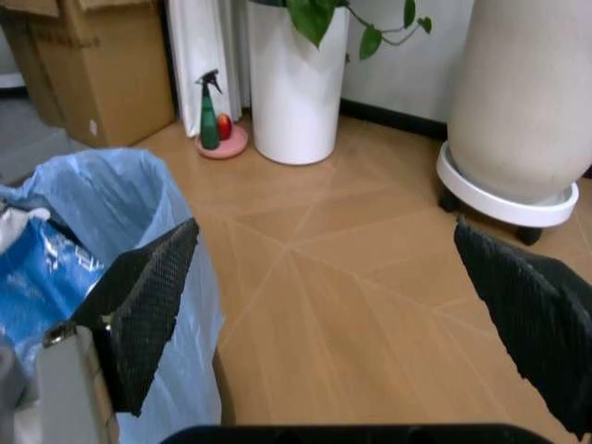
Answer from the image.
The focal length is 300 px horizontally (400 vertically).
Between point (425, 108) and point (309, 326), the greater distance from the camera belongs to point (425, 108).
From point (442, 240) to point (309, 326) it is 489 mm.
The actual distance between point (388, 108) and point (425, 108) is close to 163 mm.
In this image, the depth of point (388, 108) is roughly 1455 mm.
Point (205, 92) appears at a camera distance of 1144 mm.
Along the camera's viewing axis, point (216, 29) is 1149 mm out.
